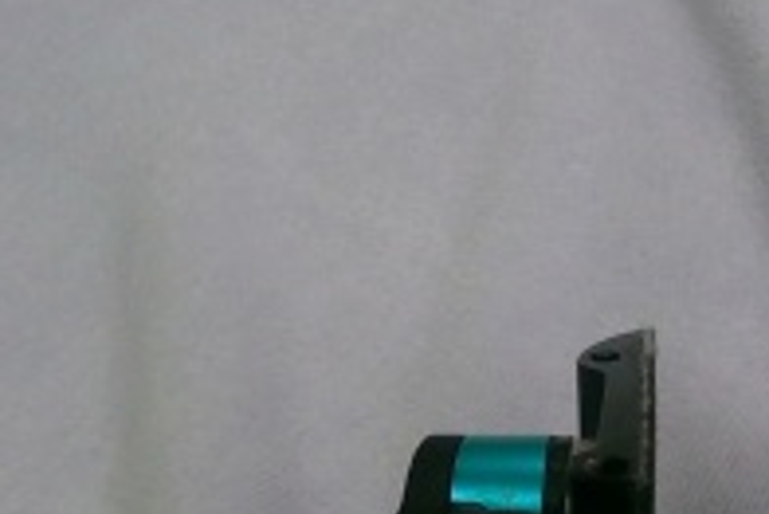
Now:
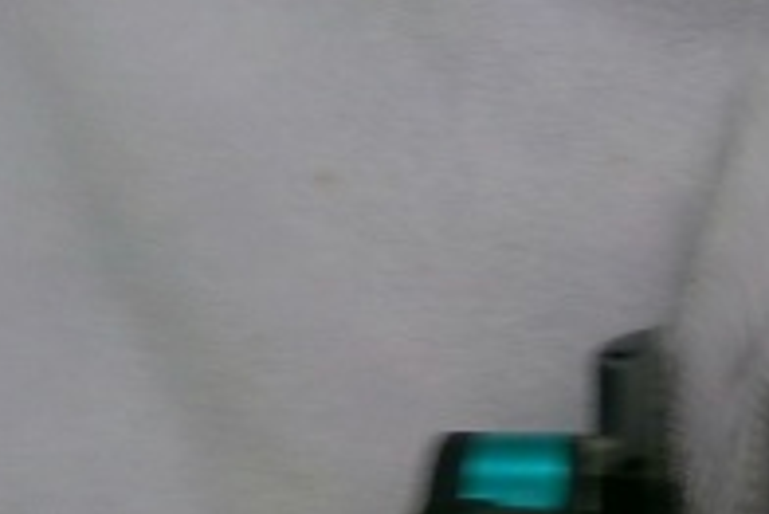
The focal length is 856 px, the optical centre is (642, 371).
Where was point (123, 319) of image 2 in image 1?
out of view
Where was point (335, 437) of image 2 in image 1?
[740, 11]
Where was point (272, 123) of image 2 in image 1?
out of view
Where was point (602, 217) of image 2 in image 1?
out of view
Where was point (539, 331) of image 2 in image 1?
out of view
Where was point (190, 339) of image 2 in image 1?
out of view
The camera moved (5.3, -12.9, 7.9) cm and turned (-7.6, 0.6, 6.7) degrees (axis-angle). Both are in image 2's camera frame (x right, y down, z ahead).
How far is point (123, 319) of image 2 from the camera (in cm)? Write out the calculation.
In image 1: out of view, so can't triangulate
Estimated depth ≈ 13.4 cm
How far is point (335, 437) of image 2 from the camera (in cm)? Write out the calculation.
In image 1: (740, 11)
Lens distortion: small
Without the rotation = (740, 11) rotated by (7.6, -0.6, -6.7) degrees = (685, -140)
Disparity in y = -140 − 437 = -577 px
Pixels from centre = -140 − 371 = -511 px
Depth = (focal length × move down − pixels from centre × move ahead) / disparity = (856 × (-12.9) − (-511) × 7.9) / (-577) = (-11042.4 − (-4036.9)) / (-577) = -7005.5 / (-577) = 12.1 cm
